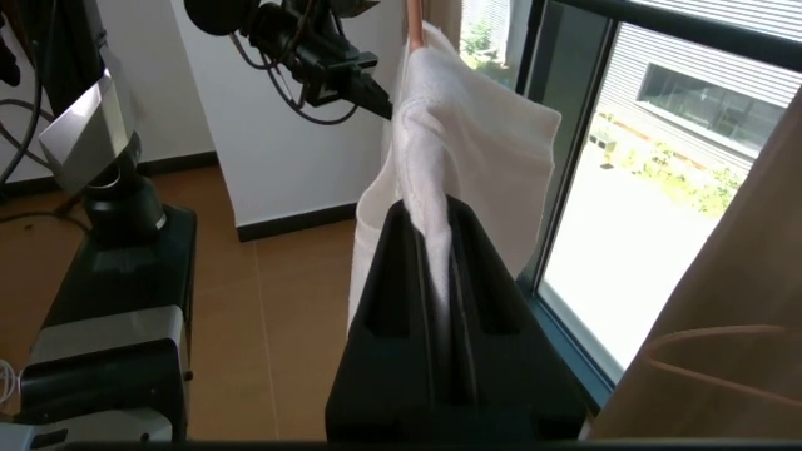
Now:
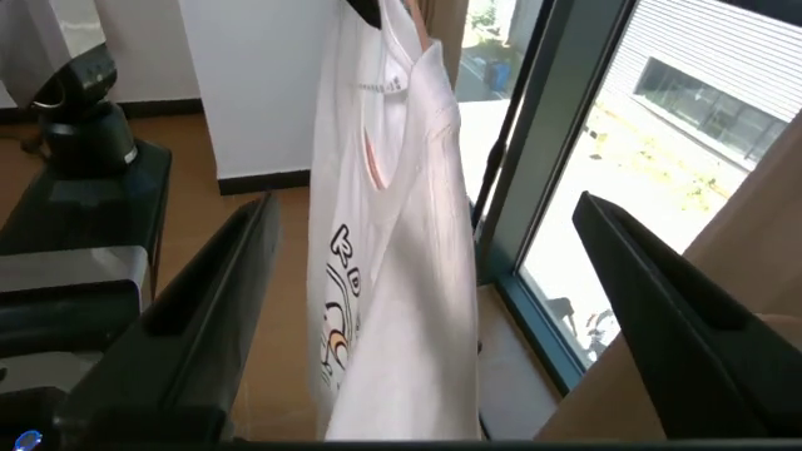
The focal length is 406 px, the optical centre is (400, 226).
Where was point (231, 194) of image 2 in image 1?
[250, 240]
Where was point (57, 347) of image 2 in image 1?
[107, 410]
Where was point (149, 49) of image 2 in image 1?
[167, 111]
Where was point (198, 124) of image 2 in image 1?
[214, 176]
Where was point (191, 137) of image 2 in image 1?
[207, 189]
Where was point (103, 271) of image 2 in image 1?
[144, 332]
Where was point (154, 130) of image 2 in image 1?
[176, 187]
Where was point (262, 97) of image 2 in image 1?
[275, 144]
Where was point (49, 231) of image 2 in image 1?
[93, 298]
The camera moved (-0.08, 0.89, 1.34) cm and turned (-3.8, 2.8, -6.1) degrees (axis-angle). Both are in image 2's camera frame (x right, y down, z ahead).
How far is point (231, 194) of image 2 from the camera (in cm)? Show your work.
Same point in image 1: (250, 240)
Lens distortion: small
Corrected for the turn = (250, 240) rotated by (3.8, -2.8, 6.1) degrees = (228, 196)
Shift in x = 228 − 231 = -3 px, too small to triangulate
Estimated depth ≈ 173.4 cm
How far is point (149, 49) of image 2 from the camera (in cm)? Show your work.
Same point in image 1: (167, 111)
Lens distortion: small
Corrected for the turn = (167, 111) rotated by (3.8, -2.8, 6.1) degrees = (150, 51)
Shift in y = 51 − 49 = 2 px, too small to triangulate
Estimated depth ≈ 193.9 cm
